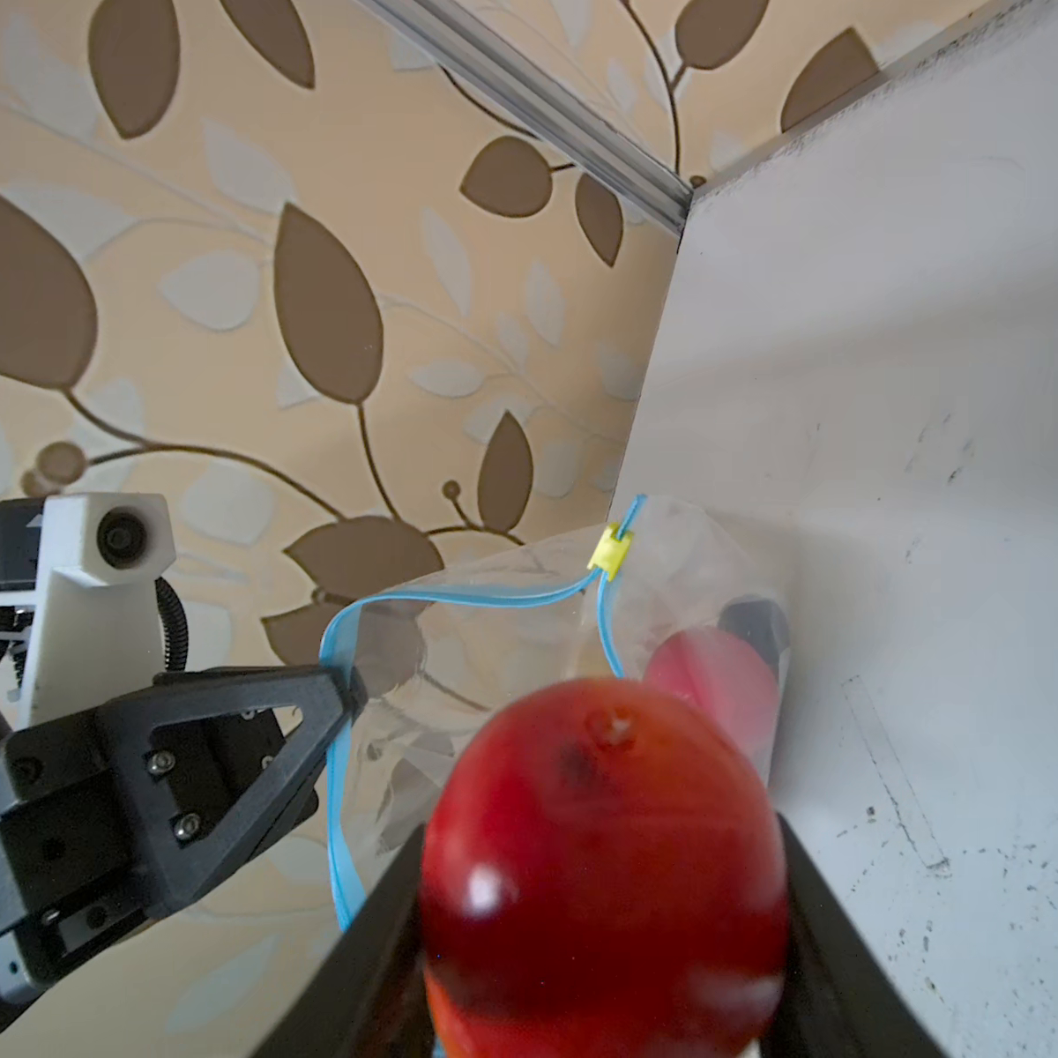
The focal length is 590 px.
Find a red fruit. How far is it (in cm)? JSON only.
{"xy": [606, 857], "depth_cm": 6.4}
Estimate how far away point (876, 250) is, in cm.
38.6
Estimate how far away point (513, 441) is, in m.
0.595
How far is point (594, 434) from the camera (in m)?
0.643
